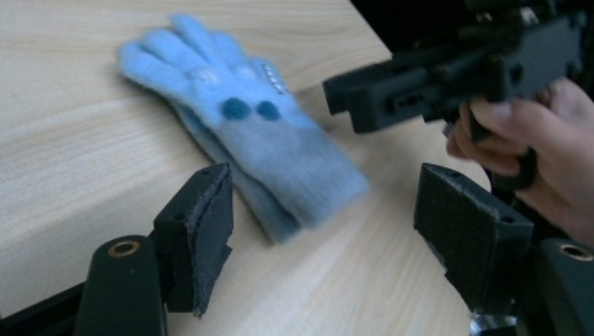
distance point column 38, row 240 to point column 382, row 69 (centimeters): 19
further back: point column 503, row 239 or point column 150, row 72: point column 150, row 72
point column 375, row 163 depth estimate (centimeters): 25
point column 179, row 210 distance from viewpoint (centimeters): 7
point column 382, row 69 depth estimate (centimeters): 20
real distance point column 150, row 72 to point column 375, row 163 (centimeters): 17
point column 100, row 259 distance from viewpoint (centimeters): 6
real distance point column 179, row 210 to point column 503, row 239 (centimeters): 7
